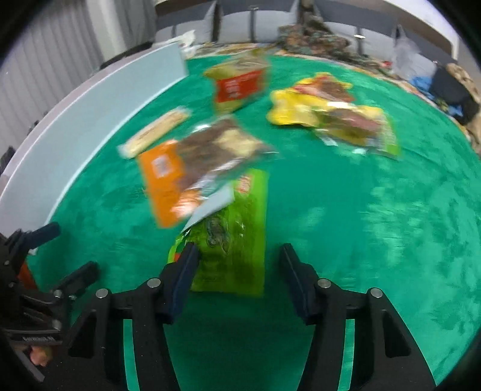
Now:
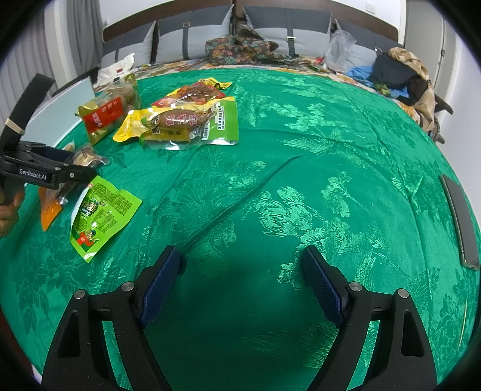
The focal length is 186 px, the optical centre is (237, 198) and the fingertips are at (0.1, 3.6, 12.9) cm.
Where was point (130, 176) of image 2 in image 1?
[316, 171]
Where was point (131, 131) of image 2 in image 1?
[292, 115]
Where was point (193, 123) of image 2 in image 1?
[372, 131]
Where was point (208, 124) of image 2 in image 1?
[381, 136]
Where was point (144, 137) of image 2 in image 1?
[320, 128]
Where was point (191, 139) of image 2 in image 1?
[367, 146]
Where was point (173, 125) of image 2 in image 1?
[356, 127]
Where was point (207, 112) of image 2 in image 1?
[379, 123]
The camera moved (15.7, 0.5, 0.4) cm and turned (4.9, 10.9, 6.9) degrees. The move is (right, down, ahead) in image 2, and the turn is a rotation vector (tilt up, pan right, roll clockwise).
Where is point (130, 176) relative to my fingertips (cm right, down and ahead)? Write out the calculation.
In image 1: (316, 171)
Lens distortion: too large to triangulate
Depth by eye ~ 17.2 cm
Right of the camera ~ -11.3 cm
Down from the camera ~ -2.4 cm
Offset = (right, down, depth) - fingertips = (-11.3, -2.4, 17.2) - (0.1, 3.6, 12.9) = (-11.4, -6.0, 4.3) cm
Between the fingers? no
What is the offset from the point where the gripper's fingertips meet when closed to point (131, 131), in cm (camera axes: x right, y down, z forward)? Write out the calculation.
In image 1: (292, 115)
Lens distortion: too large to triangulate
Depth by eye ~ 20.3 cm
Right of the camera ~ -13.9 cm
Down from the camera ~ -8.8 cm
Offset = (right, down, depth) - fingertips = (-13.9, -8.8, 20.3) - (0.1, 3.6, 12.9) = (-14.0, -12.4, 7.4) cm
Between the fingers? no
